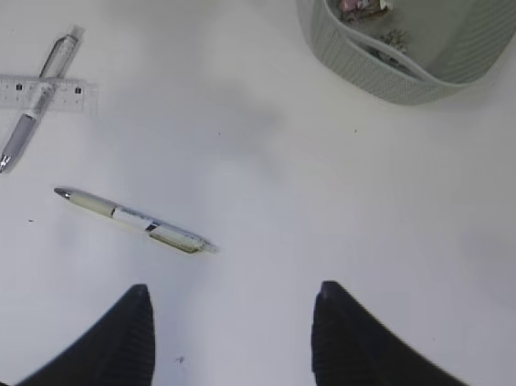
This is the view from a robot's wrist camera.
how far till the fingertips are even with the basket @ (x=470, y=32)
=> ~34.1 cm.
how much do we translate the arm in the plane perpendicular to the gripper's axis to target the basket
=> 22.8 cm right; 4.3 cm up.
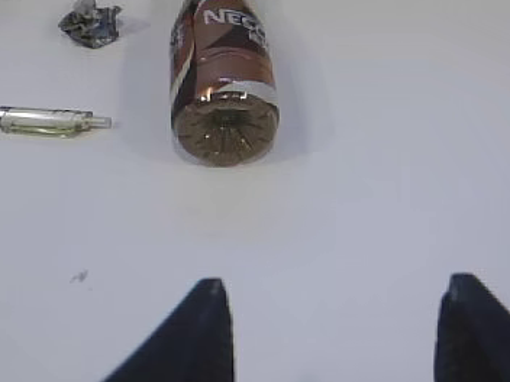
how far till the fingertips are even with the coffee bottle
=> ~24.4 cm.
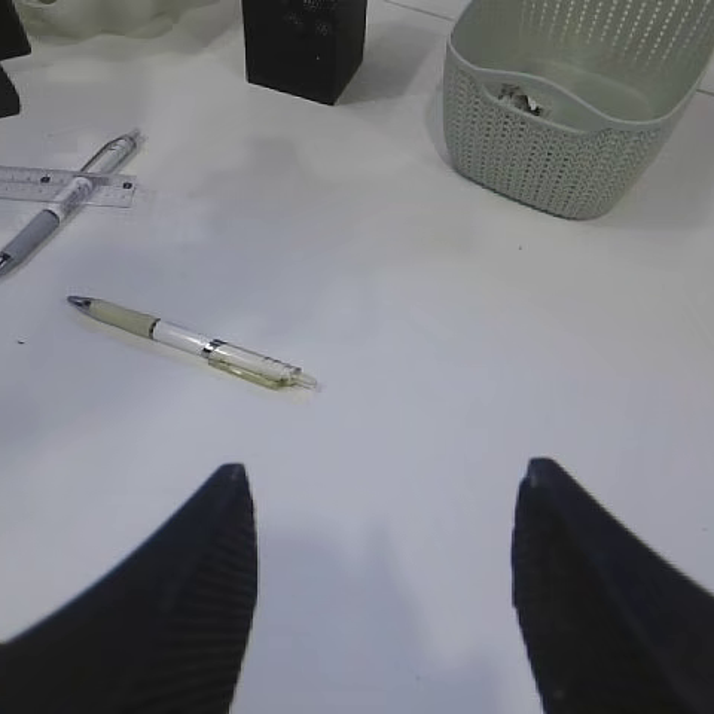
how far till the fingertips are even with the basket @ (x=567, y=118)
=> ~34.8 cm.
